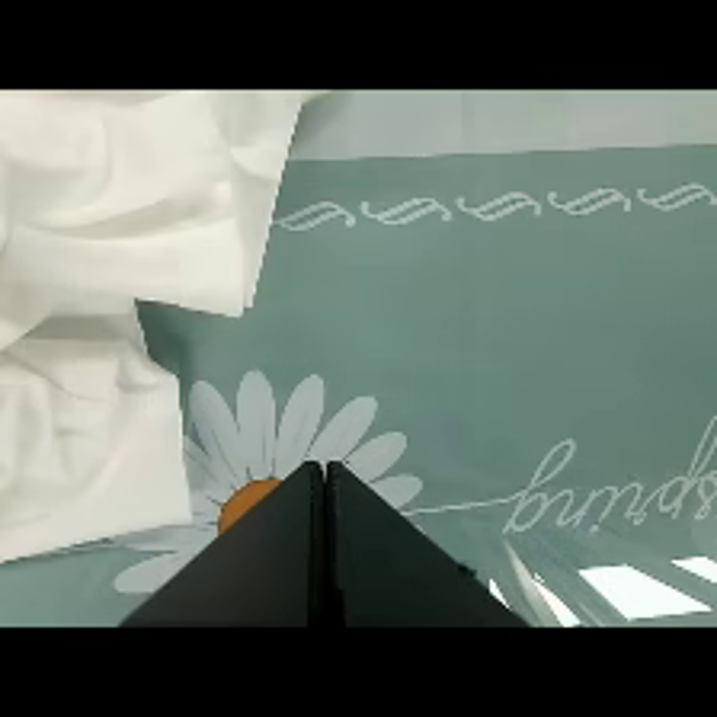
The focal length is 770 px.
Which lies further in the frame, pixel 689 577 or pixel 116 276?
pixel 689 577

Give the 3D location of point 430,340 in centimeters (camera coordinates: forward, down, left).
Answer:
(29.0, -1.1, -3.6)

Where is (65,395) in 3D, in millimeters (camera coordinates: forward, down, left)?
(262, 8, 91)

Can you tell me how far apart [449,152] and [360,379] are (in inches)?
3.49

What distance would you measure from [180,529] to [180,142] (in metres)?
0.140

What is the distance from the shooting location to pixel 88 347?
0.858 feet

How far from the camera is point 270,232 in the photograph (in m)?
0.273

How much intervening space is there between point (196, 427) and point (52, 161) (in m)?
0.103

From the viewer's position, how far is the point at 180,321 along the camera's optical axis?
27.4cm

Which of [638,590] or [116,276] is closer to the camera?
[116,276]

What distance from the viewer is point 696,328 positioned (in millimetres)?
306

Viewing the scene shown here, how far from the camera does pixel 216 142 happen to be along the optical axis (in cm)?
26.1

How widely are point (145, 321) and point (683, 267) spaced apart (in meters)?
0.206

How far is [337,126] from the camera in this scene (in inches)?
10.53

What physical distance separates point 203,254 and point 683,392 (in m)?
0.199

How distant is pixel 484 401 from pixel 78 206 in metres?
0.164

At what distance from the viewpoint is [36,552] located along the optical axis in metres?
0.273

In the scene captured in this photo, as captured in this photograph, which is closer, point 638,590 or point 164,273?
point 164,273

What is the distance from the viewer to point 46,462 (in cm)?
26.3

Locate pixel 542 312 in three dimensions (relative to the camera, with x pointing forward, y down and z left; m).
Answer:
(0.294, -0.023, -0.080)

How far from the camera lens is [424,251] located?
0.925 feet
